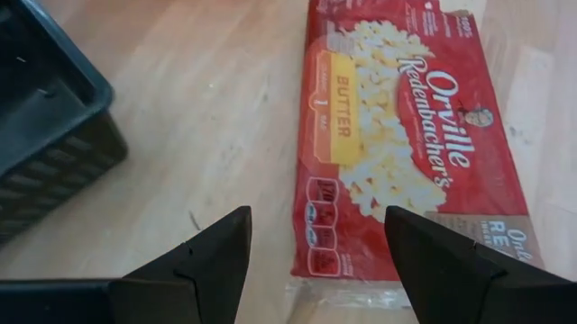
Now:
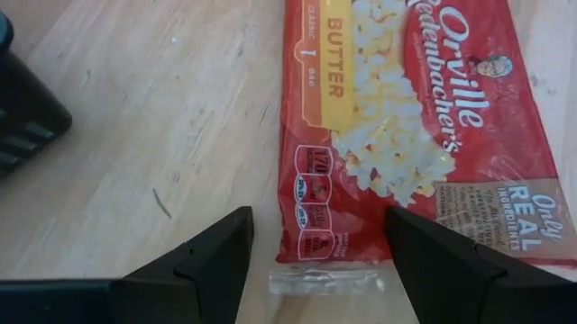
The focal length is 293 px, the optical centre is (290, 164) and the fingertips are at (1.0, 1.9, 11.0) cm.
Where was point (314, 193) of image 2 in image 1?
[322, 217]
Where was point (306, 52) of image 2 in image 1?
[319, 102]
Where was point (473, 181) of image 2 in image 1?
[461, 213]
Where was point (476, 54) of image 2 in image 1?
[464, 106]
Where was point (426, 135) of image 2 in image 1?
[418, 172]
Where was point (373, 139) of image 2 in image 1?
[373, 173]
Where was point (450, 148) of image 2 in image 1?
[441, 183]
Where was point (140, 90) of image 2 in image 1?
[182, 127]
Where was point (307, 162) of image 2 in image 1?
[317, 191]
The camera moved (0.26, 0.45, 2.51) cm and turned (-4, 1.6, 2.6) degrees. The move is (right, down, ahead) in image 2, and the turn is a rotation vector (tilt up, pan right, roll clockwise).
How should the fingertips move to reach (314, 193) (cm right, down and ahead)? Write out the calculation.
Same point in image 1: (322, 217)
Lens distortion: small
Without the rotation = (322, 217) rotated by (4, -1.6, -2.6) degrees = (315, 195)
Parallax in y = 195 - 193 = 2 px, too small to triangulate
Depth ≈ 10.7 cm
Right of the camera = (x - centre x) * depth / focal length = (314 - 290) * 10.7 / 293 = 0.9 cm
Down from the camera = (y - centre y) * depth / focal length = (193 - 164) * 10.7 / 293 = 1.1 cm
From the fingertips = (right, down, depth) - fingertips = (0.9, 1.1, 10.7) - (1.0, 1.9, 11.0) = (-0.1, -0.8, -0.3) cm
Between the fingers? yes
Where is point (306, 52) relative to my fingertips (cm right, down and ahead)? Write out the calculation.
Same point in image 1: (319, 102)
Lens distortion: small
Without the rotation = (319, 102) rotated by (4, -1.6, -2.6) degrees = (308, 79)
Parallax in y = 79 - 52 = 27 px
Pixels from centre = 79 - 164 = -85 px
Depth = (focal length * move down - pixels from centre * move ahead) / parallax = (293 * 0.45 - (-85) * 2.51) / 27 = (131.85 - (-213.35)) / 27 = 345.2 / 27 = 12.8 cm
Right of the camera = (x - centre x) * depth / focal length = (306 - 290) * 12.8 / 293 = 0.7 cm
Down from the camera = (y - centre y) * depth / focal length = (52 - 164) * 12.8 / 293 = -4.9 cm
From the fingertips = (right, down, depth) - fingertips = (0.7, -4.9, 12.8) - (1.0, 1.9, 11.0) = (-0.3, -6.8, 1.8) cm
Between the fingers? no
